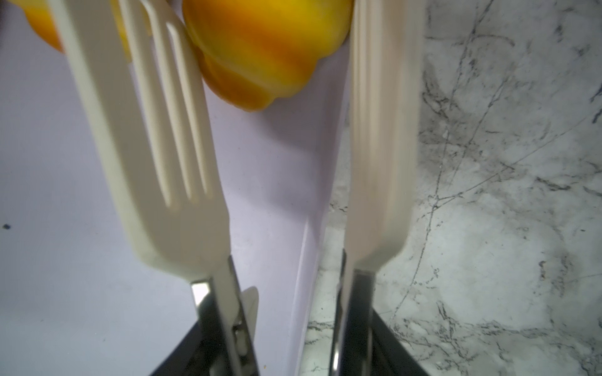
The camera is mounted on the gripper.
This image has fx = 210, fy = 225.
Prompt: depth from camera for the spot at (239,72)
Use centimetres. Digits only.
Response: 8.1

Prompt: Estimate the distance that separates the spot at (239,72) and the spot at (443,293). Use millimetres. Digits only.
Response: 202

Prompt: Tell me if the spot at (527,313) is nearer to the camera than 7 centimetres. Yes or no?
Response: no

